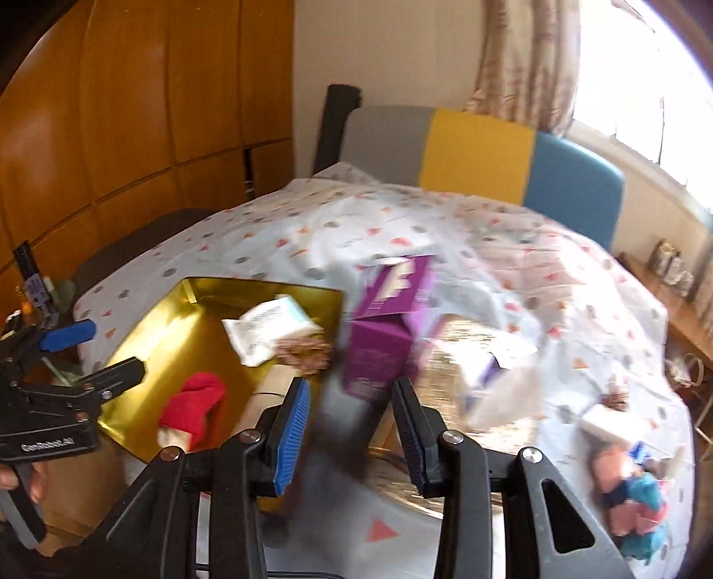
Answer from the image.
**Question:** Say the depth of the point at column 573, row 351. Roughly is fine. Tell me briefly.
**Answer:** The camera is 324 mm from the point at column 573, row 351.

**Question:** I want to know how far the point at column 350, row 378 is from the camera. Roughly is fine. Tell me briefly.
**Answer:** I'd say 276 mm.

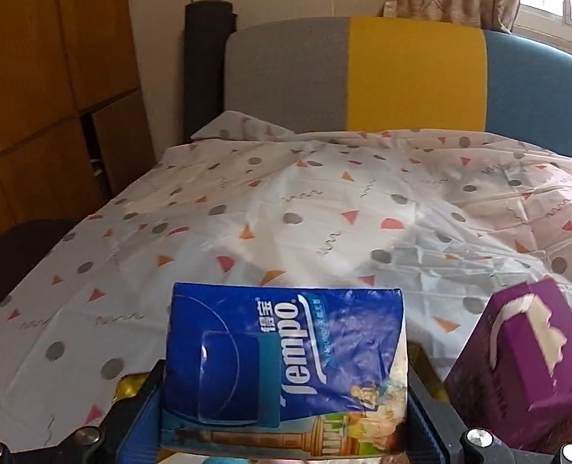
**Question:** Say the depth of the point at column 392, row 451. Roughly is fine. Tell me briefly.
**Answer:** The camera is 82 mm from the point at column 392, row 451.

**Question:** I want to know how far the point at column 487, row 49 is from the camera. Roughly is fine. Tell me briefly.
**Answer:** I'd say 755 mm.

